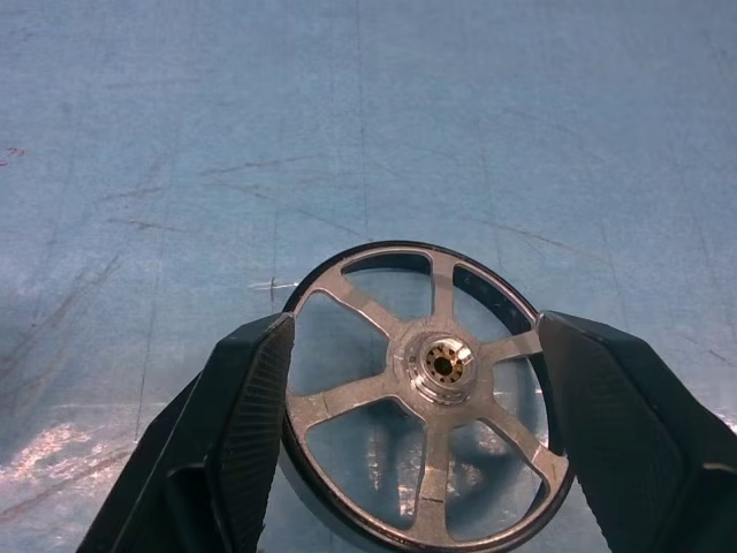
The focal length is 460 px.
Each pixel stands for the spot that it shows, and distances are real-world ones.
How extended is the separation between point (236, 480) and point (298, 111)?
5.68 inches

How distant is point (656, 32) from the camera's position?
22.2 cm

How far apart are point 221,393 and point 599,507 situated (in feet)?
0.217

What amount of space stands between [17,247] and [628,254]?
0.210 m

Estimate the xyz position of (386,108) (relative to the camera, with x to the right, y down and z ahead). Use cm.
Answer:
(0.7, -6.8, 18.1)

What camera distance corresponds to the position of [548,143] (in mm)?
184

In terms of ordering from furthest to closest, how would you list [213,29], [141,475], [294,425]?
[213,29] → [294,425] → [141,475]

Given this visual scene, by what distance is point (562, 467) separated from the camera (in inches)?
4.45

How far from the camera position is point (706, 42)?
224 millimetres

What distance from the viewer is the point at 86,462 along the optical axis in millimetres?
121

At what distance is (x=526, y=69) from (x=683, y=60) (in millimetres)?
85

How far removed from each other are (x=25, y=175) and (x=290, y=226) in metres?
0.093

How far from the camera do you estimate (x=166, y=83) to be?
0.570 feet

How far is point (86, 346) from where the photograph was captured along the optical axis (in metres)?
0.134

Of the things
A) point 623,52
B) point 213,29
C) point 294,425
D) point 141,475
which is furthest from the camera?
point 623,52

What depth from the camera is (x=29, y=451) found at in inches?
4.77

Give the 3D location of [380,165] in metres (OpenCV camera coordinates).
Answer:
(0.004, -0.043, 0.171)

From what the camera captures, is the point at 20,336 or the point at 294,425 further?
the point at 20,336

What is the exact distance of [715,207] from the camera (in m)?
0.184

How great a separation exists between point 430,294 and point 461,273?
0.042 feet

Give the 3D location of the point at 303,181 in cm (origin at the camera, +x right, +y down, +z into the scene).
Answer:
(-2.4, -3.5, 16.4)

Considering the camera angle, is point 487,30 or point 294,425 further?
point 487,30

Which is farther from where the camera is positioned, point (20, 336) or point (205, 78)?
point (205, 78)
